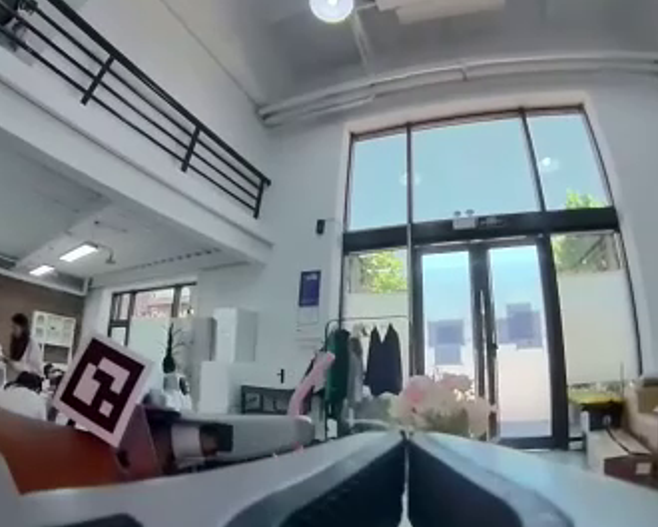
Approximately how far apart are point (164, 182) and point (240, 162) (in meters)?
1.402

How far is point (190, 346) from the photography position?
12.667ft

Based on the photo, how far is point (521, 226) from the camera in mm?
2991

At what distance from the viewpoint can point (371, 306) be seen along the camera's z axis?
362.3 cm

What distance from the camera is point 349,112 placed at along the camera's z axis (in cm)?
444.2

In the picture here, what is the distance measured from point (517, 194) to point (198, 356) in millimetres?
4526

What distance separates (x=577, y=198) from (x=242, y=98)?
4.928 metres

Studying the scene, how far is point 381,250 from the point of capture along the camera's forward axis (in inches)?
148.53

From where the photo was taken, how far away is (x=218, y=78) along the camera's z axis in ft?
13.254

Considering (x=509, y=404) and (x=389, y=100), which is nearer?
(x=509, y=404)

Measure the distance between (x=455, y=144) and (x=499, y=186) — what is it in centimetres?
92.0

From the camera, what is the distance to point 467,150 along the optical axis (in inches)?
145.65

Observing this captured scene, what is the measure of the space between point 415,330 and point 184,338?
9.738ft

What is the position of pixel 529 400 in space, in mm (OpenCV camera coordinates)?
(2048, 1461, 2510)

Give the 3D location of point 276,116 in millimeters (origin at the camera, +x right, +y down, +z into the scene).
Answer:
(-898, -2295, 4665)

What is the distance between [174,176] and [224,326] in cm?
186.3

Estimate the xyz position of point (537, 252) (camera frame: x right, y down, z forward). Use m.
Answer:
(2.346, -0.155, 2.892)

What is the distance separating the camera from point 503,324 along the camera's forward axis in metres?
2.865

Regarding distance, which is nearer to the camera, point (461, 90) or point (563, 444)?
point (563, 444)

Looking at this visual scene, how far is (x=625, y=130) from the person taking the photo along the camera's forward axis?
8.156 feet
